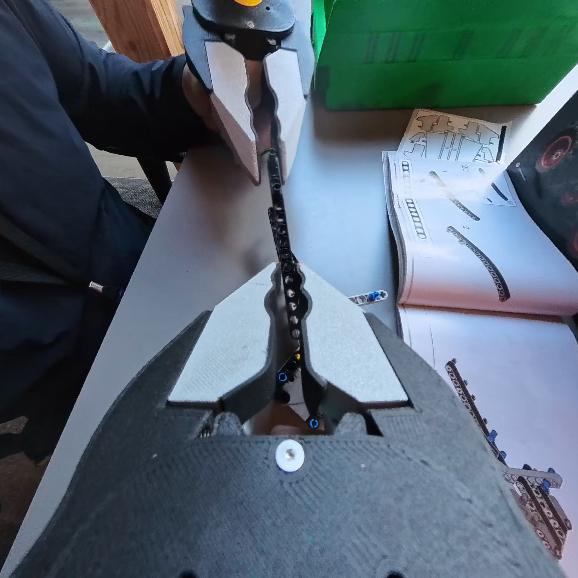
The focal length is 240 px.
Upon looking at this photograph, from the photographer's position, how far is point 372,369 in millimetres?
73

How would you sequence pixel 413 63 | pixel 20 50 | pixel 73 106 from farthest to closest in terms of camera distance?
pixel 73 106 > pixel 413 63 > pixel 20 50

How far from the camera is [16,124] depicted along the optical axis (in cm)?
19.6

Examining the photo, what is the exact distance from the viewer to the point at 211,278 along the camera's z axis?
22.3 cm

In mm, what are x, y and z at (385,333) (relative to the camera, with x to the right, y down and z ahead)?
(34, 16, 86)

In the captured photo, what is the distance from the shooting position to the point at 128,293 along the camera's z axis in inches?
8.63

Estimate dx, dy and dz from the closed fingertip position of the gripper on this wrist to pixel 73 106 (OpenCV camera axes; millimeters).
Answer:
(-253, -200, 131)

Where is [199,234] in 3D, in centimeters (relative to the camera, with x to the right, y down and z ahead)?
(-9.0, -5.5, 24.4)

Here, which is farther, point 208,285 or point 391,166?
point 391,166

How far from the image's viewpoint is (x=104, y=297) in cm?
27.9

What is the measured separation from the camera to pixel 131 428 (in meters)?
0.058

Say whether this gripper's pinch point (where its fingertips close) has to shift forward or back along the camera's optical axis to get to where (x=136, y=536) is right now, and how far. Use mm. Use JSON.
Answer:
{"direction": "back", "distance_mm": 113}

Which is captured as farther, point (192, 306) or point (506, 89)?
point (506, 89)

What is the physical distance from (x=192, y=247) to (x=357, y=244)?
160 mm

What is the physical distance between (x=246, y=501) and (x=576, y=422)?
23.9cm

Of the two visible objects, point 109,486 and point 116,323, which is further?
point 116,323

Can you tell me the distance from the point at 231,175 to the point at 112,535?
29.5 cm

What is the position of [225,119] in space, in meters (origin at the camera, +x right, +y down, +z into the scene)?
(-0.042, -0.113, 0.161)

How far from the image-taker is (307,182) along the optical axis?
0.880 ft

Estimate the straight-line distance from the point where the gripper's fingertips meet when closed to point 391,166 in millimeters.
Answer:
198

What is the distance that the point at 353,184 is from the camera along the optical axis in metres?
0.264

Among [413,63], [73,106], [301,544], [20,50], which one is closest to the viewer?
[301,544]

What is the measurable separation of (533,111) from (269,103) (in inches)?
13.74

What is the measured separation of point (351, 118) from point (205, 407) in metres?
0.366

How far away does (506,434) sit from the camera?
0.162m

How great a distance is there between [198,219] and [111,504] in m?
0.245

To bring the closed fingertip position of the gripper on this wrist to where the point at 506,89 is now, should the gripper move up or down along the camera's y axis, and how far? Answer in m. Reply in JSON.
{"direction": "up", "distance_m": 0.223}
